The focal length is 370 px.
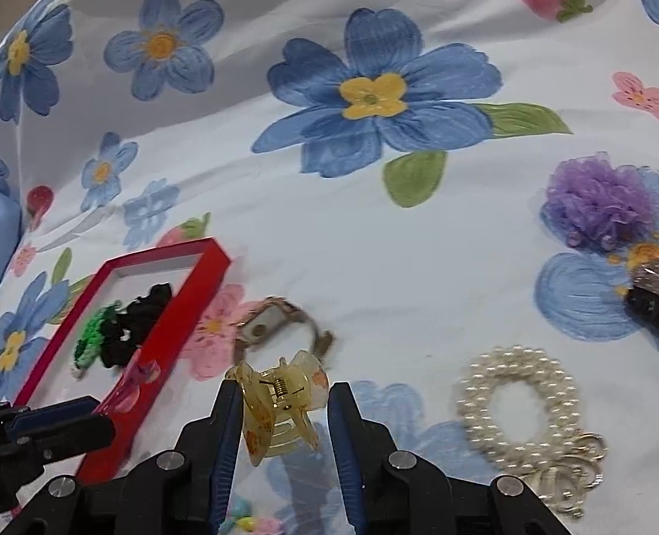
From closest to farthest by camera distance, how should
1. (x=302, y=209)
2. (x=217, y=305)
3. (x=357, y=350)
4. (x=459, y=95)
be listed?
(x=357, y=350) < (x=217, y=305) < (x=302, y=209) < (x=459, y=95)

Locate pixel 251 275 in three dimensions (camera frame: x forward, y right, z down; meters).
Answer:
(0.280, -0.060, 0.006)

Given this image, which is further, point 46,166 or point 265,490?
point 46,166

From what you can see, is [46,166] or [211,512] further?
[46,166]

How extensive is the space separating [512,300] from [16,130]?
78.8 cm

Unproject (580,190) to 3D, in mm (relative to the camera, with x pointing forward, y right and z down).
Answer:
(187, 158, -50)

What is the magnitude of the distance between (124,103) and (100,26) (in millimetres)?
135

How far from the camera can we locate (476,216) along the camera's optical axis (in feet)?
0.770

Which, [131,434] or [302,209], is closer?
[131,434]

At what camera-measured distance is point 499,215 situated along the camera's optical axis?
0.228 meters

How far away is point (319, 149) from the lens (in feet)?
1.160

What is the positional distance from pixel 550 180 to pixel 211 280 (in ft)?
0.876

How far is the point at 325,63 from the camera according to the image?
1.334 ft

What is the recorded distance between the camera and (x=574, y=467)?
11.4 centimetres

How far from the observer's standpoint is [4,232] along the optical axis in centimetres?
55.3

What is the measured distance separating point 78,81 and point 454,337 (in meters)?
0.599

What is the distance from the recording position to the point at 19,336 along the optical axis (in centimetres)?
39.2

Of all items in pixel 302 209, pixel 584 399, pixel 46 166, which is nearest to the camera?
pixel 584 399

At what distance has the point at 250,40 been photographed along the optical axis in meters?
0.397

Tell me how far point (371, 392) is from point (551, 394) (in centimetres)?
9.1

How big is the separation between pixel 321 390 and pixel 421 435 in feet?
0.212

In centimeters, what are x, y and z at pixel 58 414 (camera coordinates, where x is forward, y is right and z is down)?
(14.4, -14.3, 7.7)

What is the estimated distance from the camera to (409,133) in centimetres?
32.3
